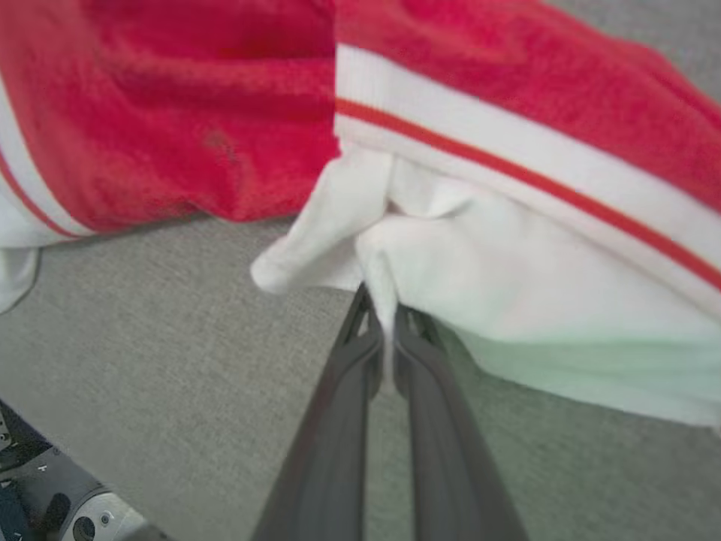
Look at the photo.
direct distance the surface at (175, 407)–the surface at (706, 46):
0.222 metres.
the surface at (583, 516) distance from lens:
0.110 metres.
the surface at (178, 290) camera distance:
0.140 metres.
